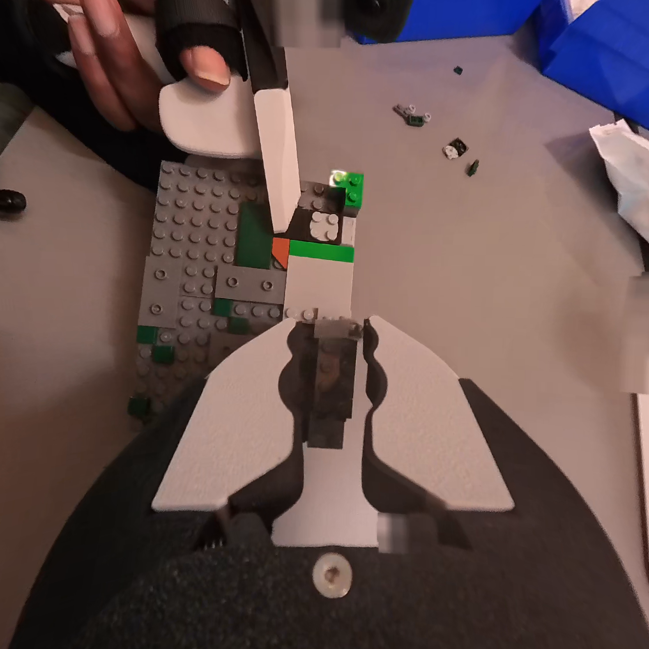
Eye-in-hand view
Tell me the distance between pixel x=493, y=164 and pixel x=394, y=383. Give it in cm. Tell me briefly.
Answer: Looks like 34.9 centimeters.
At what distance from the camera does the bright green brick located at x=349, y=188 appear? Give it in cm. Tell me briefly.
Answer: About 16.1 centimeters from the camera.
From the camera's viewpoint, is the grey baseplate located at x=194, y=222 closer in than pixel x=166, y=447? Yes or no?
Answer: no
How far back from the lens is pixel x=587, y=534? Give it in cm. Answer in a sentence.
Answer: Its depth is about 5.5 centimeters.
